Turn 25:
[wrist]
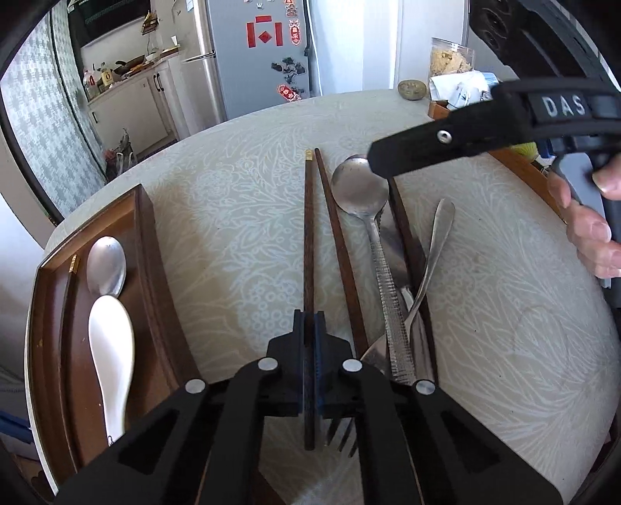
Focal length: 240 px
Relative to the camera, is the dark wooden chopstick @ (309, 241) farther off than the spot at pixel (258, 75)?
No.
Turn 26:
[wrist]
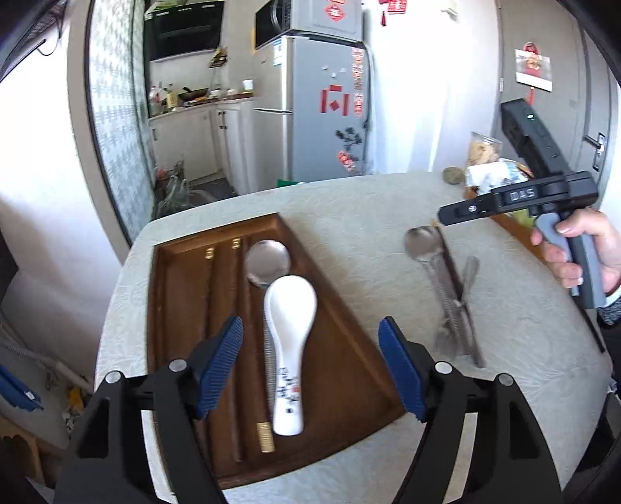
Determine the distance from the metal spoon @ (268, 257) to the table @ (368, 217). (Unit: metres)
0.196 m.
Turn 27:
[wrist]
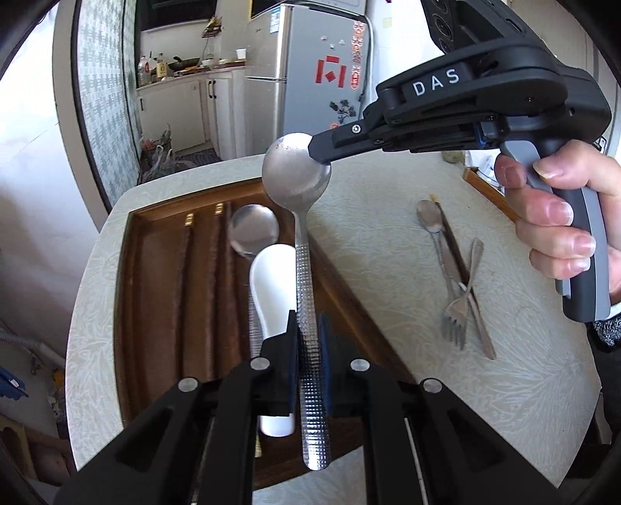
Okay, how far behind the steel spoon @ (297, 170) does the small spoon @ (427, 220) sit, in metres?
0.125 m.
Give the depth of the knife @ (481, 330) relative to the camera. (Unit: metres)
0.173 m.
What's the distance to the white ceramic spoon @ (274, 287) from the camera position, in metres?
0.164 m.
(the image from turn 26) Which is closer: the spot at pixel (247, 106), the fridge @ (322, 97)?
The fridge @ (322, 97).
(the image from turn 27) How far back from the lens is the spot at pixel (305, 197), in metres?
0.150 m.
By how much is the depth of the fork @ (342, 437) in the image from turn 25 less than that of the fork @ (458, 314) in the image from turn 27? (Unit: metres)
0.094 m.
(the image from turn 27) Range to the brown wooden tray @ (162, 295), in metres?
0.170 m.
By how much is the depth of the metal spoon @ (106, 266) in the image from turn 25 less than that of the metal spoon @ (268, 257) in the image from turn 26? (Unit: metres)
0.120 m.
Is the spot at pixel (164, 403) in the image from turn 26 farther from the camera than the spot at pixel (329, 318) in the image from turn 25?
No.
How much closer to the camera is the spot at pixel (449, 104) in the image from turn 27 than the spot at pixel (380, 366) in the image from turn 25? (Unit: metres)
0.038 m.
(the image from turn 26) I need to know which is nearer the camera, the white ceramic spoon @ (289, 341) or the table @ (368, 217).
The white ceramic spoon.
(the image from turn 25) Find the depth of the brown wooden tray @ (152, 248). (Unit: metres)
0.150 m.
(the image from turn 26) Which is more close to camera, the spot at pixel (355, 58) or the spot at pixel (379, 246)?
The spot at pixel (379, 246).
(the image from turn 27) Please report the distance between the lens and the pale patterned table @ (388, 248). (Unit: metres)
0.241 m.
